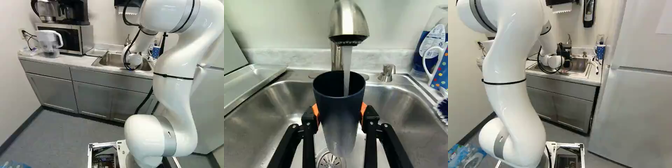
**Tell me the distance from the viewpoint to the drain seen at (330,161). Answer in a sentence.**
The drain seen at (330,161) lies at roughly 307 millimeters from the camera.

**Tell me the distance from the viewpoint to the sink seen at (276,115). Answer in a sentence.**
The sink seen at (276,115) lies at roughly 349 millimeters from the camera.

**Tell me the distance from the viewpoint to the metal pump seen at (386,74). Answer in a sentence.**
The metal pump seen at (386,74) lies at roughly 324 millimeters from the camera.

